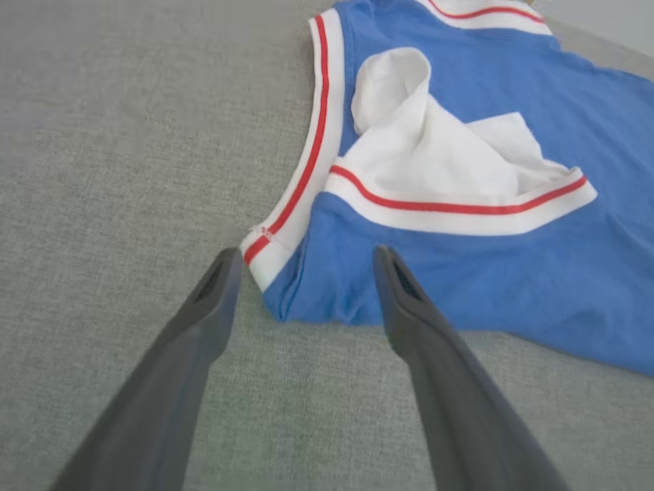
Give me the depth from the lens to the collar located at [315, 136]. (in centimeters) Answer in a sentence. Along the camera's viewing axis, the collar located at [315, 136] is 18.2 cm out.
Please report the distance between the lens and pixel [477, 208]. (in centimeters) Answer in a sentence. In this image, the depth of pixel [477, 208] is roughly 16.7 cm.
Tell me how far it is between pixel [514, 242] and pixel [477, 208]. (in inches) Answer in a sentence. The direct distance between pixel [514, 242] and pixel [477, 208] works out to 0.9 in.
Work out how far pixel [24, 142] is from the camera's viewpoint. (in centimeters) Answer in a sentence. In camera coordinates, pixel [24, 142] has a depth of 14.3 cm.
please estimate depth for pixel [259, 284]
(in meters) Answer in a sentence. The range from the camera to pixel [259, 284] is 0.141 m.
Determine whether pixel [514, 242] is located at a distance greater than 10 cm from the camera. Yes.
